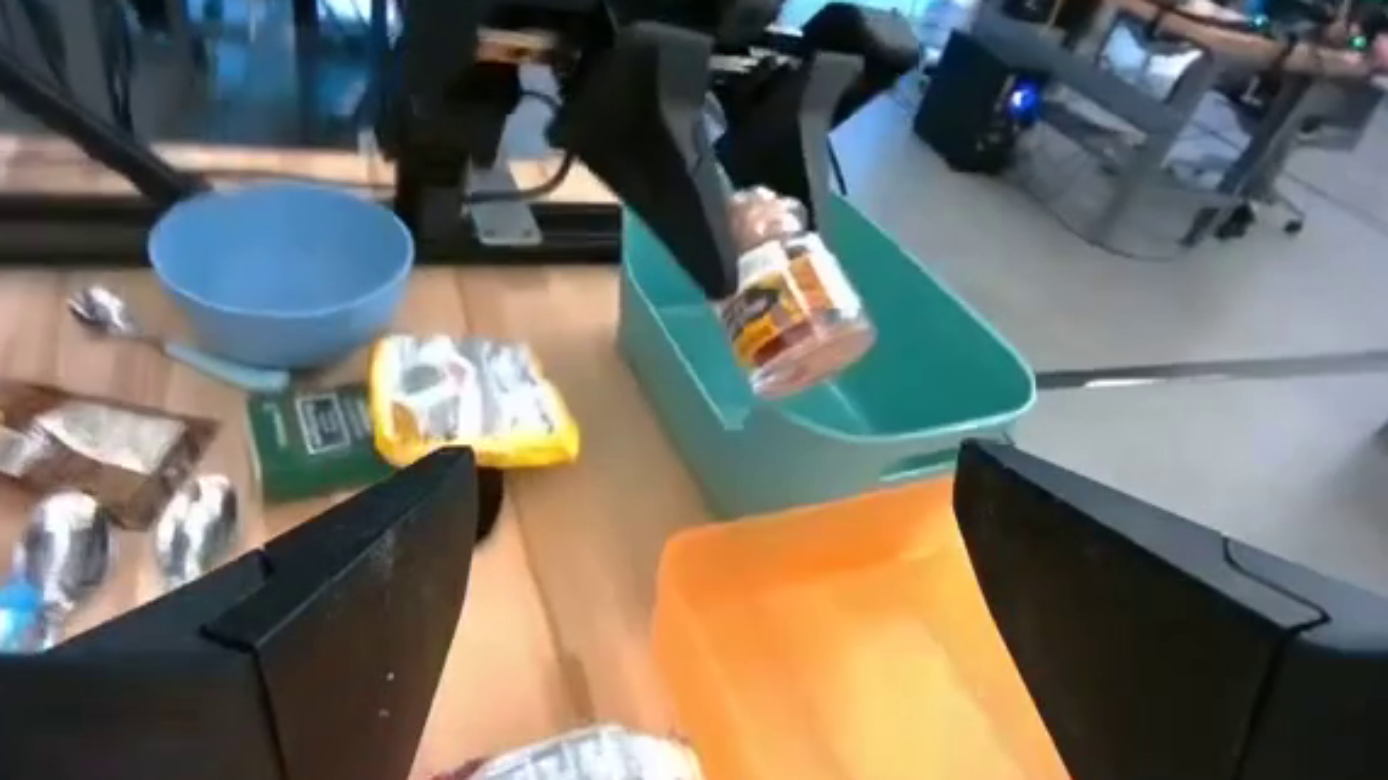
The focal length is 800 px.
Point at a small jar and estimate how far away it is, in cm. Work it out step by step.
Position in the image: (793, 312)
Edges: (732, 198), (823, 381)
Apparent size = sqrt((823 - 732)^2 + (381 - 198)^2) = 204 px
True size: about 6.4 cm
Depth = focal length * true size / apparent size = 800 * 6.4 / 204 = 25.1 cm
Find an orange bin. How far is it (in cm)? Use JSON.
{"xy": [830, 650], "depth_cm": 43.0}
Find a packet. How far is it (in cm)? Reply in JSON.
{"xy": [64, 441], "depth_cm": 41.0}
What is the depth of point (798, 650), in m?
0.426
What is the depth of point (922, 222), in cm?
299.3
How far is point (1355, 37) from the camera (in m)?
2.906
